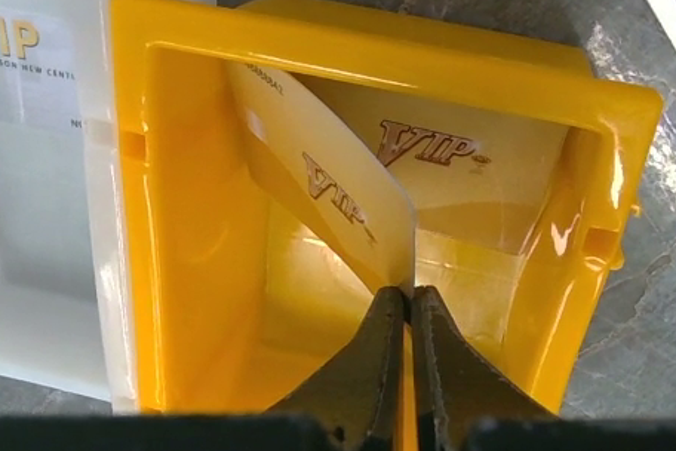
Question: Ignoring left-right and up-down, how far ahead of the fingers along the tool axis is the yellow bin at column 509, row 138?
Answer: about 2.1 inches

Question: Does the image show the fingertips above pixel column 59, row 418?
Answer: yes

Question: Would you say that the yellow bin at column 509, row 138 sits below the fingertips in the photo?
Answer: no

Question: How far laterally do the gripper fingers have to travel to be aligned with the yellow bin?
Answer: right 1.1 inches

